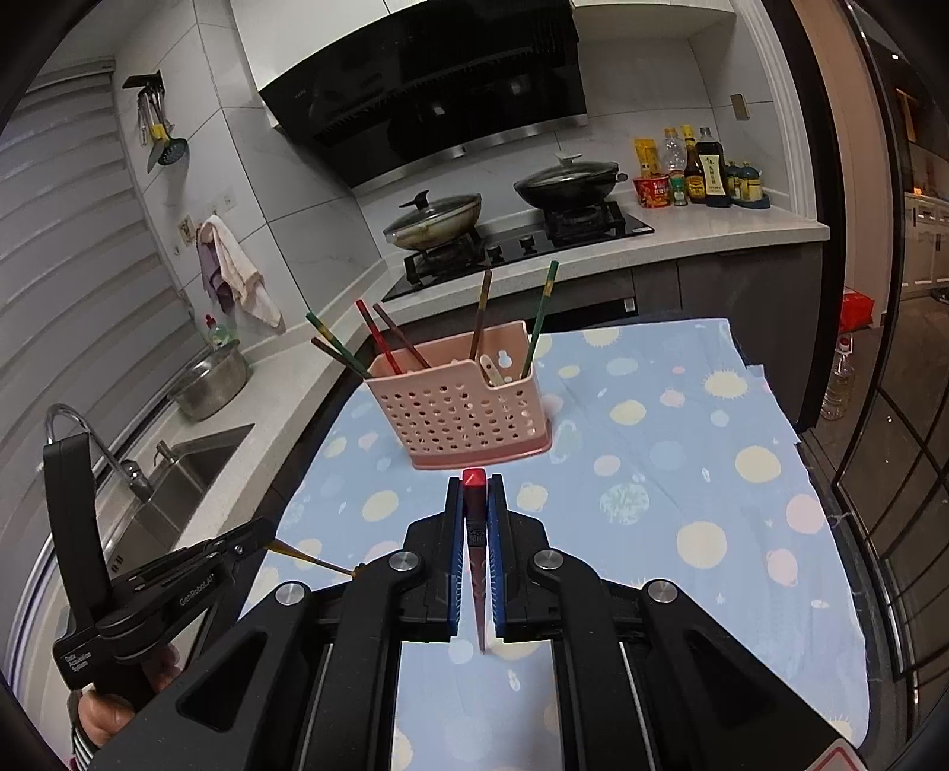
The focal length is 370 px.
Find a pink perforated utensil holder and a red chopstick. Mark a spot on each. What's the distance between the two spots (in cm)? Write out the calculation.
Pink perforated utensil holder: at (446, 416), depth: about 41.4 cm
Red chopstick: at (377, 335), depth: about 43.9 cm
Difference in the image plane: about 13.1 cm
Depth difference = 43.9 - 41.4 = 2.5 cm
Distance = sqrt(difference in the image plane^2 + depth difference^2) = sqrt(13.1^2 + 2.5^2) = 13.3 cm
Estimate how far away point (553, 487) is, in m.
0.385
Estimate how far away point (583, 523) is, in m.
0.336
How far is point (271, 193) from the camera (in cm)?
78.6
